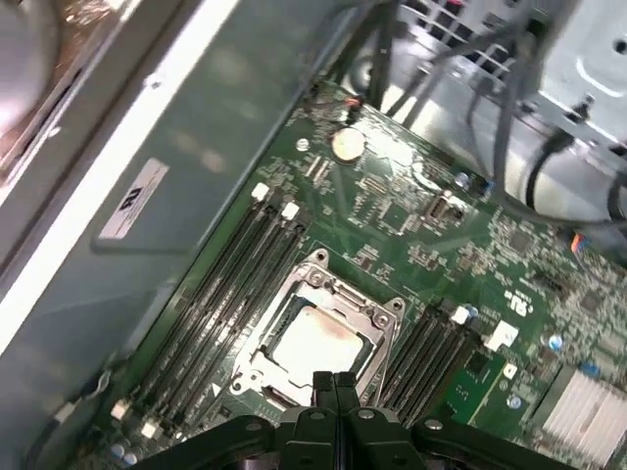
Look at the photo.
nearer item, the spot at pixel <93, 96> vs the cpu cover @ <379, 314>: The spot at pixel <93, 96>
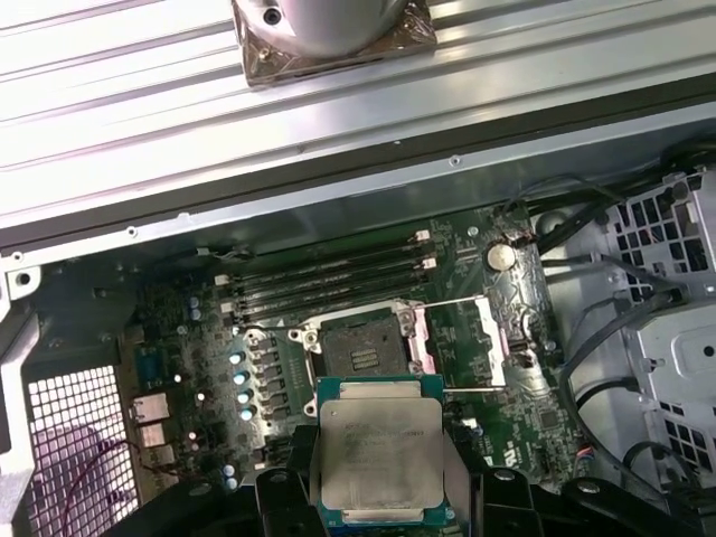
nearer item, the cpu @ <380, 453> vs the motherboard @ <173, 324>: The cpu
